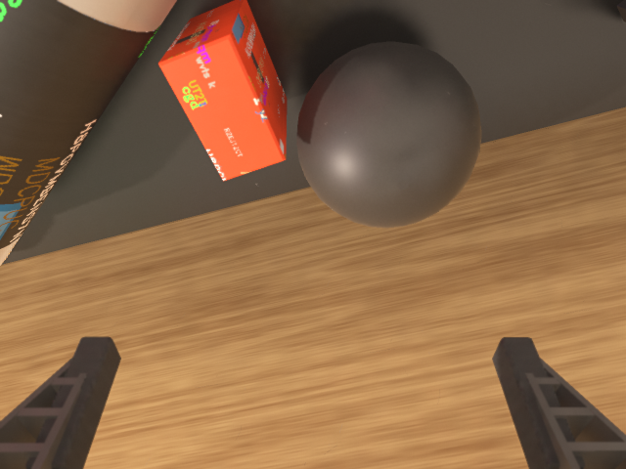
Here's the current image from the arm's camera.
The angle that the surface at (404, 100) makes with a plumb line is 41°.
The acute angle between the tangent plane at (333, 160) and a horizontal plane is 40°.
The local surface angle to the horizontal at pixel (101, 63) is 55°.
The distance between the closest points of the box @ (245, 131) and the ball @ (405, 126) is 0.004 metres.
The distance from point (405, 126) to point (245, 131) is 0.049 metres.
